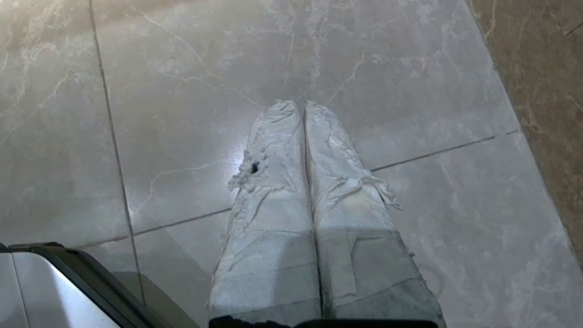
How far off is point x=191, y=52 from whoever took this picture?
Seen from the camera, point x=191, y=52 lies at a depth of 64.2 cm.
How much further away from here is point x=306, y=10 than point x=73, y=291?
Measured from the camera, point x=306, y=10 sits behind point x=73, y=291 by 30.4 cm.
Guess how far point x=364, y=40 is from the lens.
From the lens, point x=364, y=40 is about 64.3 cm away.
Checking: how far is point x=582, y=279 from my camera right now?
The distance between the lens and point x=582, y=279 is 59.5 cm.
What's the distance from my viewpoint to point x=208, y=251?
Seen from the camera, point x=208, y=251 lies at a depth of 59.4 cm.
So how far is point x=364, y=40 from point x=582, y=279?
A straight line from point x=364, y=40 to point x=582, y=279 would be 43.9 cm long.
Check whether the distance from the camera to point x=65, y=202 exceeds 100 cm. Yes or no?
No
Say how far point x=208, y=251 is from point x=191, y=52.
The Euclidean distance from point x=208, y=251 to point x=191, y=52 measures 29.9 cm.
